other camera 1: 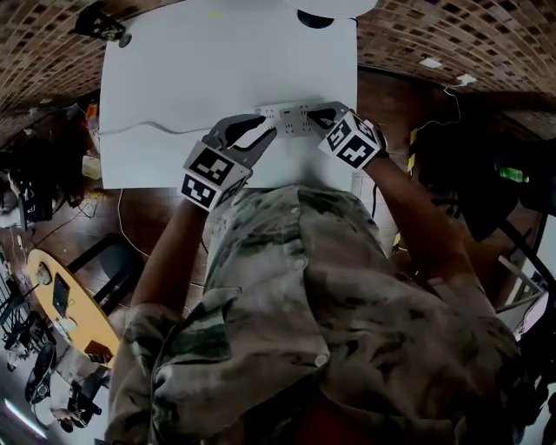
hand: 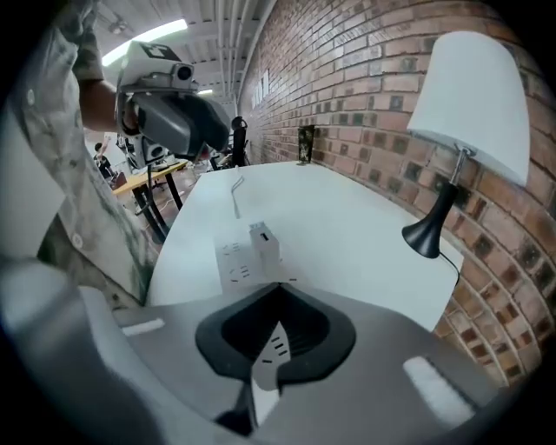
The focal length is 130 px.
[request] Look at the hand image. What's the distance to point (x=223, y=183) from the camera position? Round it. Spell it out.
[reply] forty-five centimetres
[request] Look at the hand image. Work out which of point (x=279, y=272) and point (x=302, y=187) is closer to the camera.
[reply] point (x=279, y=272)
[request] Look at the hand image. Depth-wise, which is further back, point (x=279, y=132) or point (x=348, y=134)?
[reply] point (x=279, y=132)
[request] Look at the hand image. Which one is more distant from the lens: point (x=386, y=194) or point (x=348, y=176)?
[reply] point (x=348, y=176)
